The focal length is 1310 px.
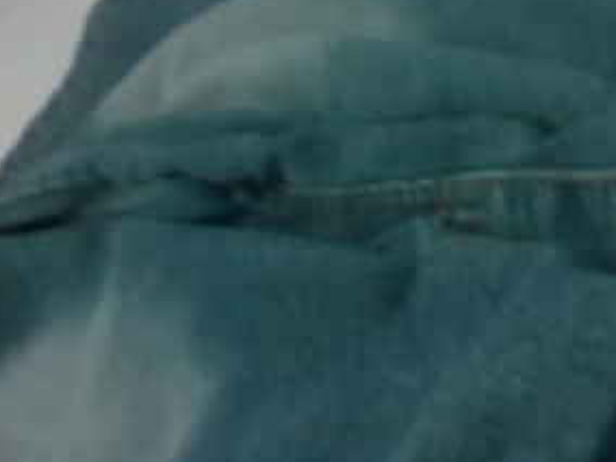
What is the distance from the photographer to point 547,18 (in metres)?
0.37

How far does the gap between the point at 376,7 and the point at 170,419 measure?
0.15 meters

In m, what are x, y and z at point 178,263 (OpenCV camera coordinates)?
(-0.040, 0.010, 0.413)

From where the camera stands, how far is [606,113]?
1.024ft

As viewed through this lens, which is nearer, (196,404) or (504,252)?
(504,252)

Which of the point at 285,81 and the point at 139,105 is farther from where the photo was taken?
the point at 139,105

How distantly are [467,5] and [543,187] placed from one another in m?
0.10

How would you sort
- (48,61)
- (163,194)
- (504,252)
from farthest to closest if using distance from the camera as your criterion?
1. (48,61)
2. (163,194)
3. (504,252)

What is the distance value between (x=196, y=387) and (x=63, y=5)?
0.40 metres

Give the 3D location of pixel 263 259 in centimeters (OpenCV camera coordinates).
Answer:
(-1.3, 0.8, 38.4)

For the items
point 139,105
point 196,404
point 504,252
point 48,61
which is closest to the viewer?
point 504,252

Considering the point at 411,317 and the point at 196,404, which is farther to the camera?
the point at 196,404

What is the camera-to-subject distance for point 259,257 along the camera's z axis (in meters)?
0.39

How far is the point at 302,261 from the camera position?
373 mm

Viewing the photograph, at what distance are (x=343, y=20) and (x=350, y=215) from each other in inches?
3.78

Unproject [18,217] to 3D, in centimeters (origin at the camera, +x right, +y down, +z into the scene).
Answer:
(-10.8, -0.5, 50.6)

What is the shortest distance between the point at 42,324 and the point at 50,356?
21 millimetres

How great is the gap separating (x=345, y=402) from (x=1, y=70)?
44.8cm

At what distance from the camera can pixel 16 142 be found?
0.63 meters

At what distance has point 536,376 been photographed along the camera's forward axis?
0.28 m

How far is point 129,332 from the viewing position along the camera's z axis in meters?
0.42

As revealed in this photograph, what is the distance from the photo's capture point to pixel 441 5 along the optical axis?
0.42 m

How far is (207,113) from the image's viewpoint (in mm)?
471
